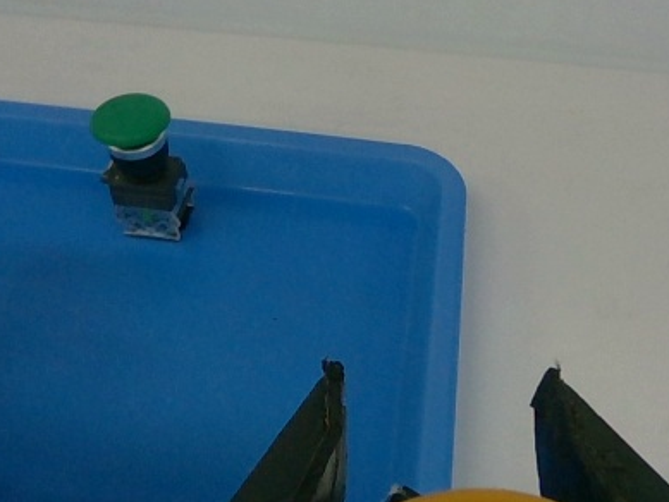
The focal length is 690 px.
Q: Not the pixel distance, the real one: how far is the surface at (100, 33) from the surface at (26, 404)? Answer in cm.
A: 32.3 centimetres
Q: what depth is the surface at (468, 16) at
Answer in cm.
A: 52.5 centimetres
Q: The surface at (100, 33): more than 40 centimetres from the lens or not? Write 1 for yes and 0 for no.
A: 1
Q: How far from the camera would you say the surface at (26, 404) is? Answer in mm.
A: 325 millimetres
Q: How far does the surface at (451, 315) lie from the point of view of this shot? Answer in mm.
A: 320 millimetres
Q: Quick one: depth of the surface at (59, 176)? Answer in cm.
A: 42.5 centimetres
